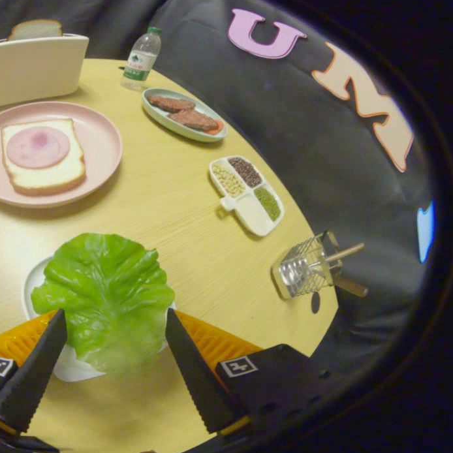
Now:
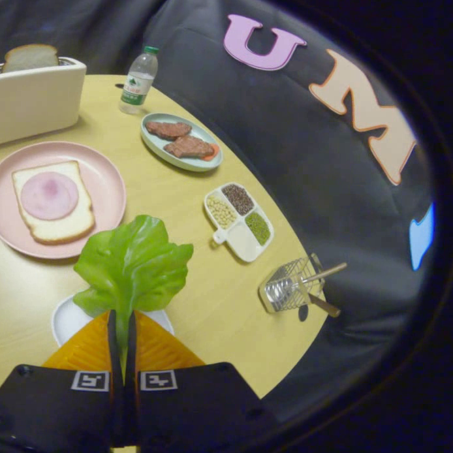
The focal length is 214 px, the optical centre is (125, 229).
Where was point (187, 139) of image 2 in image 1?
[190, 112]
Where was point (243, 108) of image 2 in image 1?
[247, 92]
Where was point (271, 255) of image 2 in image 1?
[283, 233]
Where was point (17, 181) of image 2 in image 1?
[5, 134]
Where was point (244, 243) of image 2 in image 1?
[254, 215]
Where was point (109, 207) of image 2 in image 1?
[102, 160]
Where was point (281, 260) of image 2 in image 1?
[293, 240]
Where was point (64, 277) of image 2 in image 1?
[44, 230]
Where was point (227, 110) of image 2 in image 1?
[231, 94]
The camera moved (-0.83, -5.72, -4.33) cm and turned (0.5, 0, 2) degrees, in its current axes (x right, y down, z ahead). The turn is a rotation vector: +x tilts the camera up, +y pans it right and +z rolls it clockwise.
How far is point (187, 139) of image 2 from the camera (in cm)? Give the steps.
Same point in image 1: (190, 112)
Lens distortion: too large to triangulate
Depth ≈ 41.7 cm
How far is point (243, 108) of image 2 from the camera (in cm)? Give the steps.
Same point in image 1: (247, 92)
Lens distortion: too large to triangulate
Depth ≈ 46.5 cm
